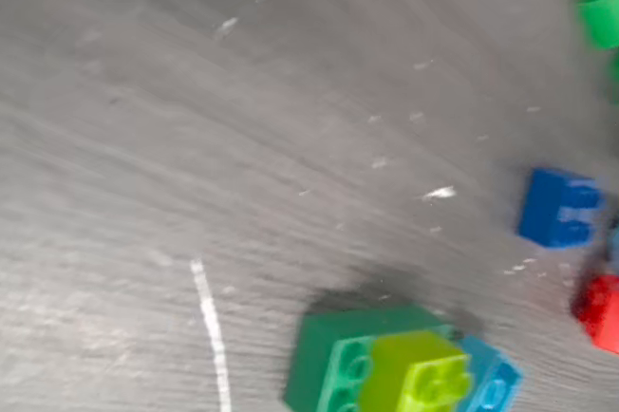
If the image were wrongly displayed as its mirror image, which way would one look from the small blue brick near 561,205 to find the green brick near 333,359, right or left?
Right
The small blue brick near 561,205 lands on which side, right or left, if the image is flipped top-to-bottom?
Right
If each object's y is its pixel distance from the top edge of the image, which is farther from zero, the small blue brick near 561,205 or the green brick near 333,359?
The green brick
